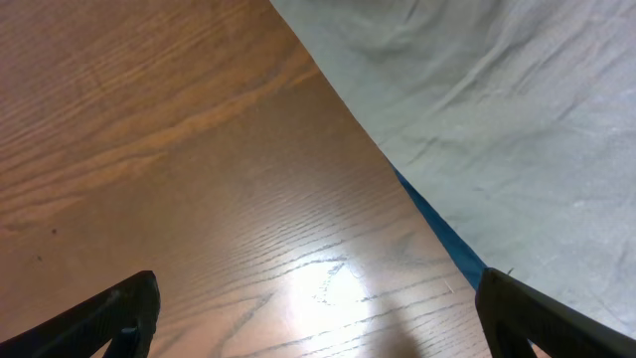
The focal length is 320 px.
Input: How far from the tips of my gripper is the grey cloth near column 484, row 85 in inches?
Output: 10.9 inches
